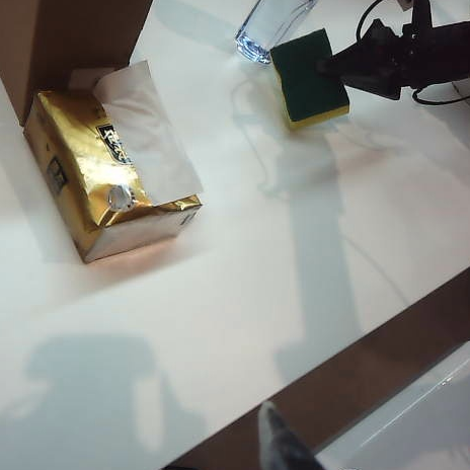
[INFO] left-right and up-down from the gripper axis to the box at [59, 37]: left by 76 millimeters, up by 45 millimeters
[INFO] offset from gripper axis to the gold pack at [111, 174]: left by 38 millimeters, down by 48 millimeters
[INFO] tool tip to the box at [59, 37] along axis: 310 millimeters
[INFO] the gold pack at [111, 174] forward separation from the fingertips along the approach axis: 272 millimeters
